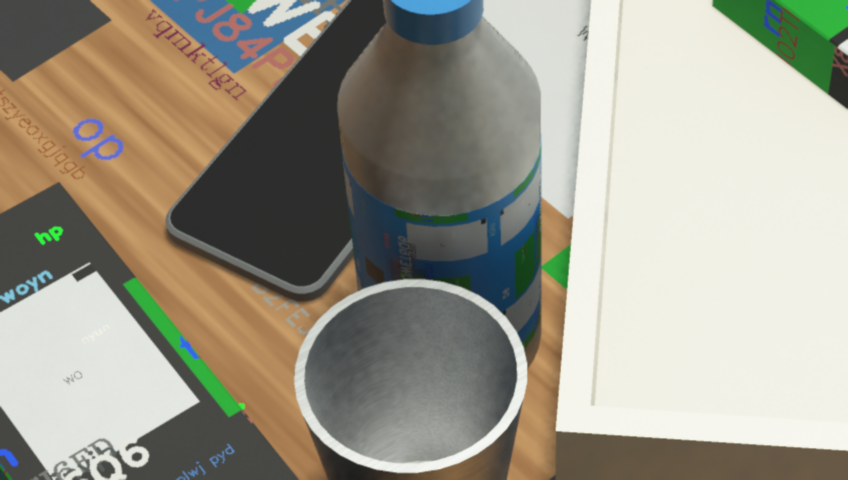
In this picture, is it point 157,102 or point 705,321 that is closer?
point 705,321

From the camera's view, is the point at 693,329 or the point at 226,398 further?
the point at 693,329

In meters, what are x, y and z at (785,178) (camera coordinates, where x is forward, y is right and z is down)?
(0.811, 0.136, -0.023)

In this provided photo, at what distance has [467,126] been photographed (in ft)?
2.148

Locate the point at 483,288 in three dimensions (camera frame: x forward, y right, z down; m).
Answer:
(0.709, 0.020, 0.016)

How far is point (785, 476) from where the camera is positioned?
0.669 m

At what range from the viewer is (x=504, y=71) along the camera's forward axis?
0.660m

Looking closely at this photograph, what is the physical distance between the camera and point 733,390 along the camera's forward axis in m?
0.754

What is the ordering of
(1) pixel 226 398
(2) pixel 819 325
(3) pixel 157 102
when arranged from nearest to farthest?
(1) pixel 226 398 → (2) pixel 819 325 → (3) pixel 157 102

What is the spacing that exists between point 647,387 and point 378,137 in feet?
0.513

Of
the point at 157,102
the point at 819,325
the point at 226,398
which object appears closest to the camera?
the point at 226,398

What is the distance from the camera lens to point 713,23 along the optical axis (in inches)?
33.92

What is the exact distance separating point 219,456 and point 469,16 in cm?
15.7

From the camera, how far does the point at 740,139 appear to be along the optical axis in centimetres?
82.4

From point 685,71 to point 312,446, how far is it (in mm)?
220

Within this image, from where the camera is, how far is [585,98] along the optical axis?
0.744 metres

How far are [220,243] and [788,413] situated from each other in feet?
0.708

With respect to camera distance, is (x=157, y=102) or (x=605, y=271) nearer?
(x=605, y=271)

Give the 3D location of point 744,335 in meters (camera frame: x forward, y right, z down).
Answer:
(0.768, 0.114, 0.034)

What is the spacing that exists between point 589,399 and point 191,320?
0.595 feet

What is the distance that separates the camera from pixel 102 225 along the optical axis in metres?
0.816

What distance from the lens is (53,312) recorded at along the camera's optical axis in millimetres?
705

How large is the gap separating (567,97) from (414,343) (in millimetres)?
182
